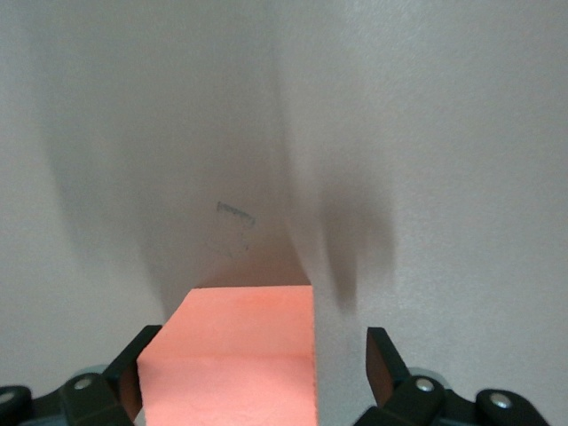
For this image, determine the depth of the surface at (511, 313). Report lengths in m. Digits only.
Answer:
0.165
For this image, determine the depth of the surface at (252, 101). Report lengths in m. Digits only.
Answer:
0.157
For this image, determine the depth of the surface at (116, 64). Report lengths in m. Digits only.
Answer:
0.158
